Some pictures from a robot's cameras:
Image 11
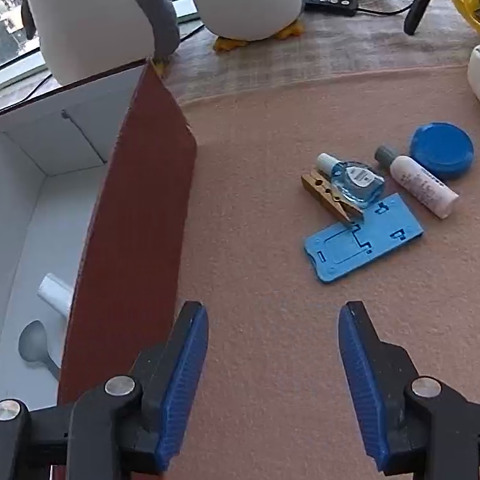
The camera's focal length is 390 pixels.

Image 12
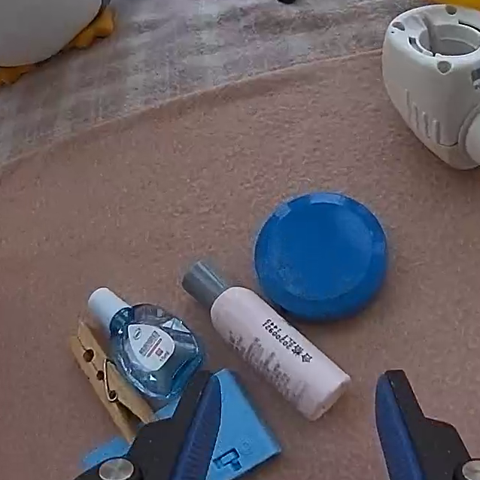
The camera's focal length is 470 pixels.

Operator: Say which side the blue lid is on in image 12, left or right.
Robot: Right
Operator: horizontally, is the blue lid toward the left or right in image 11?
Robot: Right
